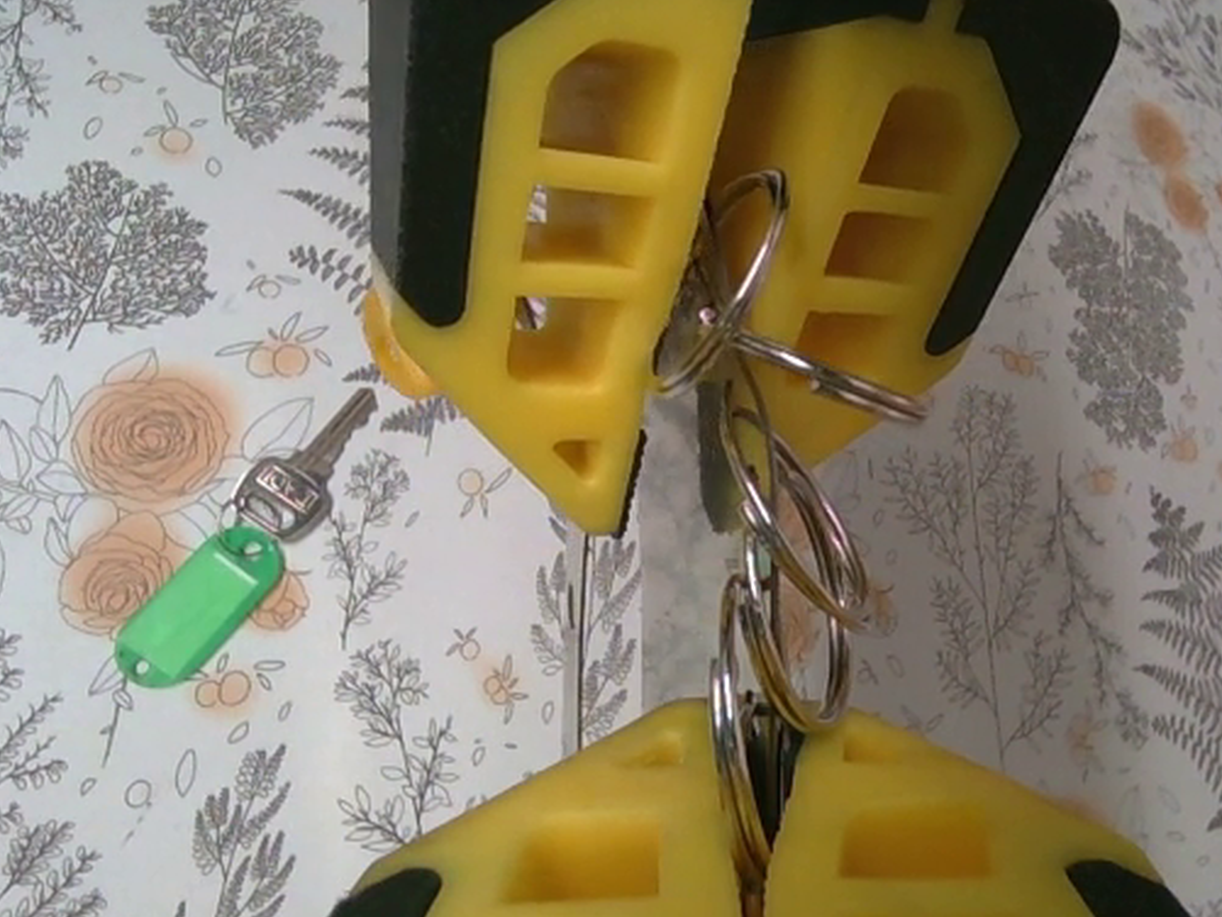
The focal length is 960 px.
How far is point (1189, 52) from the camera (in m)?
0.552
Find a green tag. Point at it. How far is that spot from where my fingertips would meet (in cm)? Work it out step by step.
Where the fingertips would meet: pixel (750, 757), depth ≈ 9.3 cm
Green tag: pixel (186, 620), depth ≈ 25.9 cm
Forward = object depth − fingertip depth = 25.9 − 9.3 = 16.6 cm
Right of the fingertips ≈ -15.3 cm
Down from the fingertips ≈ 2.7 cm
Total distance = √(forward² + right² + down²) = √(16.6² + (-15.3)² + 2.7²) = 22.7 cm
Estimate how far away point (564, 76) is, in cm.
8.3
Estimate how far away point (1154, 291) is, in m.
0.471
